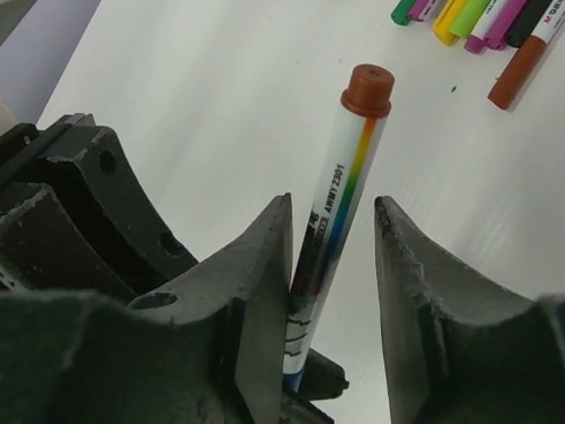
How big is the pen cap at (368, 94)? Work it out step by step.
Actual span ≈ 1.0 cm
Opposite edges: (361, 116), (378, 65)
Apparent span = √((378 - 361)² + (116 - 65)²) = 54 px
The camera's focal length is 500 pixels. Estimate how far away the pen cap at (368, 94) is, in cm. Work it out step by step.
Distance from the camera = focal length · actual span / apparent span = 500 · 1.0 / 54 = 9.3 cm
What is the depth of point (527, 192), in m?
0.249
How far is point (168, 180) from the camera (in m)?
0.448
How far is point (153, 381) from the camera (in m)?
0.046
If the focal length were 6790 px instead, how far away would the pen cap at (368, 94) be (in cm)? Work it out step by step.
Distance from the camera = focal length · actual span / apparent span = 6790 · 1.0 / 54 = 125.7 cm
